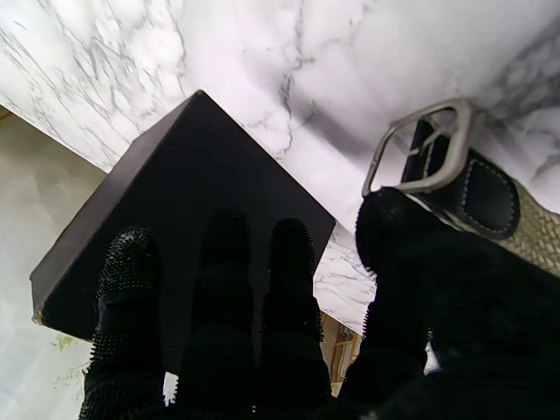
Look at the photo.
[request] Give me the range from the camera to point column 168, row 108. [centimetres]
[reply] 22.4
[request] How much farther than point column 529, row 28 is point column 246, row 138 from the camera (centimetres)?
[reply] 11.5
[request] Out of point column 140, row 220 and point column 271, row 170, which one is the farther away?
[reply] point column 271, row 170
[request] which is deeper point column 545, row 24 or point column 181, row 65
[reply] point column 181, row 65
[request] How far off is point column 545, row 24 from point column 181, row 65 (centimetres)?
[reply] 16.0
